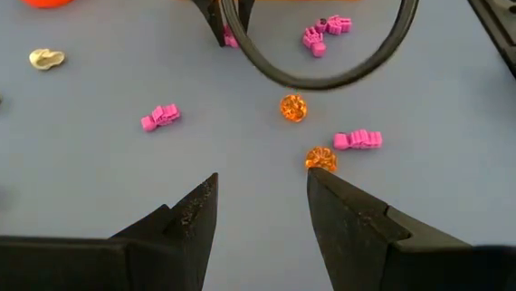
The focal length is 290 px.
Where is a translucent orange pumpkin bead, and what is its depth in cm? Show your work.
Pixel: (293, 104)
Endpoints: (293, 94), (293, 121)
Apparent size = 121 - 94 = 27 px
Real size ~ 2.3 cm
Distance = focal length * real size / apparent size = 290 * 2.3 / 27 = 24.7 cm
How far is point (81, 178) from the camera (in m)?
0.249
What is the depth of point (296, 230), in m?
0.208
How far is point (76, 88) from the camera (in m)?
0.302
